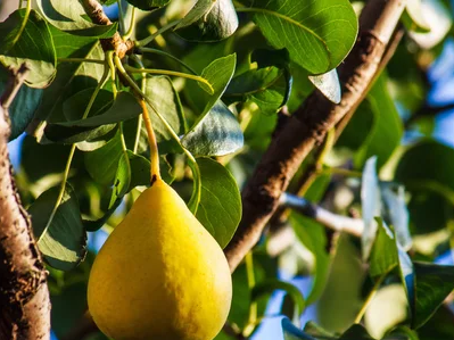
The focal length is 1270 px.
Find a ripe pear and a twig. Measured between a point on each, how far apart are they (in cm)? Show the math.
Ripe pear: at (161, 276), depth ≈ 54.5 cm
Twig: at (323, 215), depth ≈ 80.9 cm
Offset in the image plane ≈ 10.3 cm
Depth offset = 80.9 − 54.5 = 26.4 cm
Distance = √(offset in the image plane² + depth offset²) = √(10.3² + 26.4²) = 28.3 cm
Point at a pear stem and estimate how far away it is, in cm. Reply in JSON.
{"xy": [151, 142], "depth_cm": 58.2}
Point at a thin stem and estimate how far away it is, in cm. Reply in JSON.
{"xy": [72, 152], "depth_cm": 62.7}
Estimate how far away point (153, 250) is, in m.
0.551
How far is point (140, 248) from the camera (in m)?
0.552
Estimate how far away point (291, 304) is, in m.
0.807
